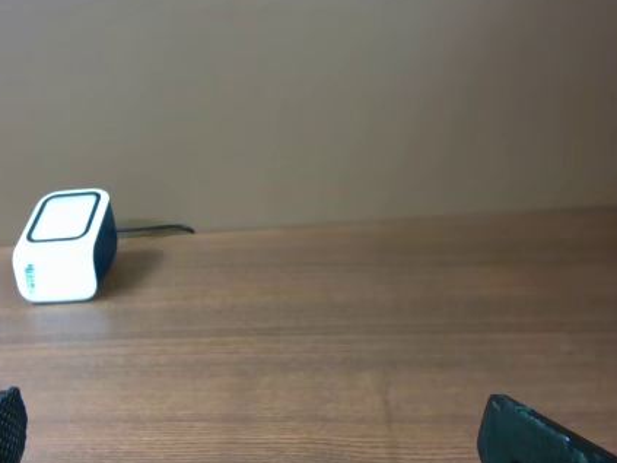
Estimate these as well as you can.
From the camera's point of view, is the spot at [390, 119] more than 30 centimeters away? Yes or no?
yes
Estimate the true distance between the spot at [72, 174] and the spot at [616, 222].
67 centimeters
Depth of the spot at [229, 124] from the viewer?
57 centimeters
